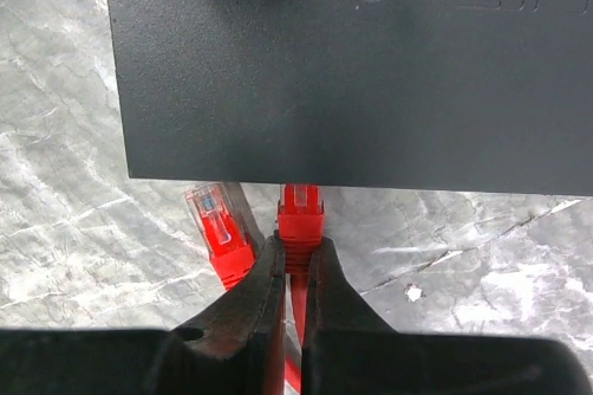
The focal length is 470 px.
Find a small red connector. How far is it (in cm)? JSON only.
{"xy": [228, 243], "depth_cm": 14.5}
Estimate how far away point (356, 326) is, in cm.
7.7
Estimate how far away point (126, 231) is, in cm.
14.8
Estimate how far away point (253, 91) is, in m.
0.107
